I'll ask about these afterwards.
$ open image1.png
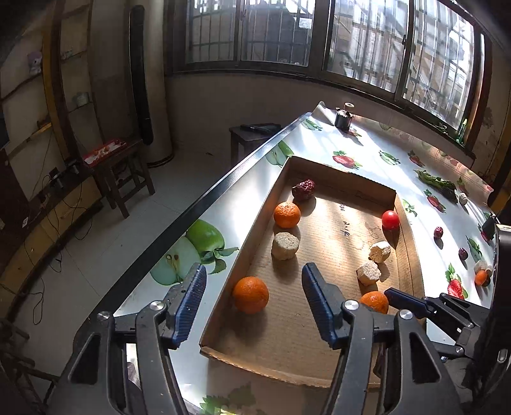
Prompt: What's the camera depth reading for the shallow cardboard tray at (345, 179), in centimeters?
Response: 29.8

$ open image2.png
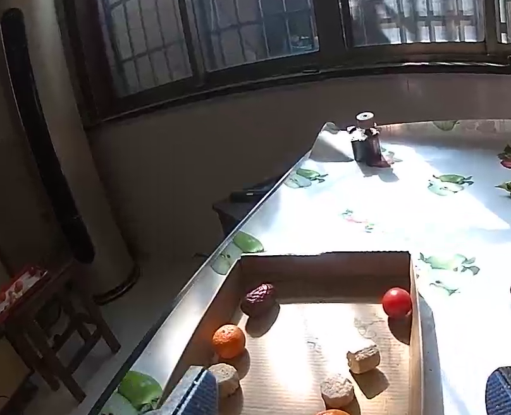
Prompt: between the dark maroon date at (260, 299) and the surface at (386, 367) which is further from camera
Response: dark maroon date at (260, 299)

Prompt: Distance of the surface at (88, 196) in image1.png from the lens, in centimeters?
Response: 106.4

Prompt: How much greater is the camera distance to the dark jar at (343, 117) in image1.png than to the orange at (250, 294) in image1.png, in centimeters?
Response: 39.1

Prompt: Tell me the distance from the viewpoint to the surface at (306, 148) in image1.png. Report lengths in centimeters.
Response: 42.2

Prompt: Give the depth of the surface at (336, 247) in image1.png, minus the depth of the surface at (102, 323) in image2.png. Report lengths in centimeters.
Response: -134.7

